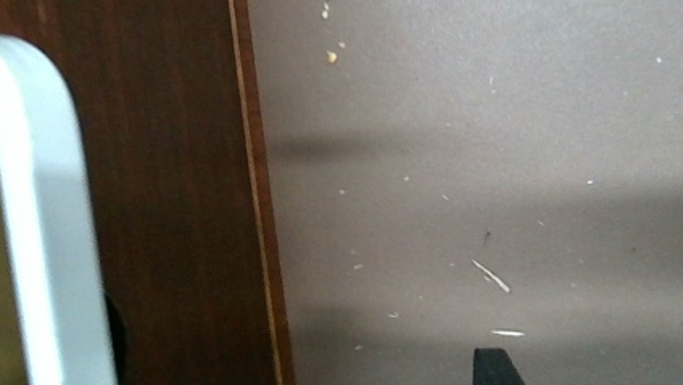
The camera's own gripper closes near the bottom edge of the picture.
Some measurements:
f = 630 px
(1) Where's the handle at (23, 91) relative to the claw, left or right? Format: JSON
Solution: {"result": "left"}
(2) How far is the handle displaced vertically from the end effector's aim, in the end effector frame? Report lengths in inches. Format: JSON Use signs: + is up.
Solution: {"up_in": 3.0}
